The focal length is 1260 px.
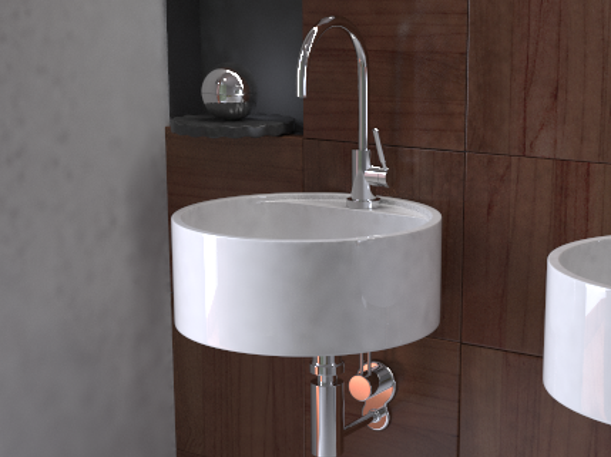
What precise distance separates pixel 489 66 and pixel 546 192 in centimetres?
22

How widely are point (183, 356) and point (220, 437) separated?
171mm

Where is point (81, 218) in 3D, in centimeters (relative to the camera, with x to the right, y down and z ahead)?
(-39, -2, 222)

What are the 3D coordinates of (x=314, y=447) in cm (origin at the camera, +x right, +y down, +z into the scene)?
(1, 36, 205)

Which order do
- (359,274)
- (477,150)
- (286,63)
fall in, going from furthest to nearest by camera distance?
(286,63) → (477,150) → (359,274)

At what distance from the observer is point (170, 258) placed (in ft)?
7.92

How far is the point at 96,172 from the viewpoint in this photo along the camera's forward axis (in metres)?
2.23

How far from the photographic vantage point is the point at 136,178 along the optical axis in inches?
91.3

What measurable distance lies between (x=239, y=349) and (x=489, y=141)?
1.72ft

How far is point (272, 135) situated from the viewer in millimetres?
2197

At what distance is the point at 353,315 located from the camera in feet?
5.84

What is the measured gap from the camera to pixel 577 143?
6.22 feet

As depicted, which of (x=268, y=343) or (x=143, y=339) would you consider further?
(x=143, y=339)

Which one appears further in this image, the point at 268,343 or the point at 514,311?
the point at 514,311

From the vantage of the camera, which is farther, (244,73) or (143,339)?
(143,339)

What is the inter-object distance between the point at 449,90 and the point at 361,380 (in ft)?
1.67

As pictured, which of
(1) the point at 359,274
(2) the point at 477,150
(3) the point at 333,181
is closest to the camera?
(1) the point at 359,274

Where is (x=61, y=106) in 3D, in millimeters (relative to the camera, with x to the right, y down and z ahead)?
(-407, -204, 2153)

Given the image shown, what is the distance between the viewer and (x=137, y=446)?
240 centimetres

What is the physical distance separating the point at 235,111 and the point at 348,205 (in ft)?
0.97

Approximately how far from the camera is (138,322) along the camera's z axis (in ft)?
7.76

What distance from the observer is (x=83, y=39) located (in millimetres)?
2177

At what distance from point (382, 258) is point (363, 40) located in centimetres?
41
